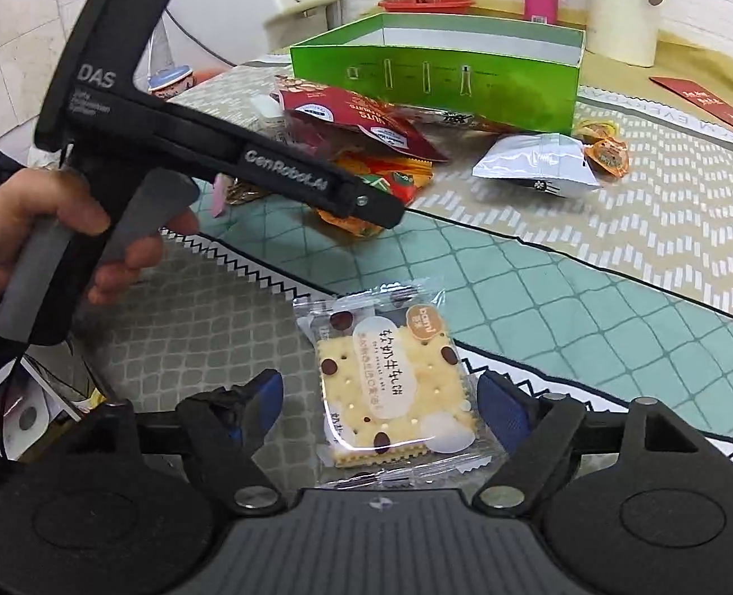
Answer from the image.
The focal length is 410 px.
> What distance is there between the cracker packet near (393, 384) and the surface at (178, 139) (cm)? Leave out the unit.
11.6
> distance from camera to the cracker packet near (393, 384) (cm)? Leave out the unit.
14.1
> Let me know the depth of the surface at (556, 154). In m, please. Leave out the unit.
0.232
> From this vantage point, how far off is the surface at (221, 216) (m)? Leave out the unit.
0.280
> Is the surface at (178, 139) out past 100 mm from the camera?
Yes.
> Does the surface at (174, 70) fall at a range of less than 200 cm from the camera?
Yes.
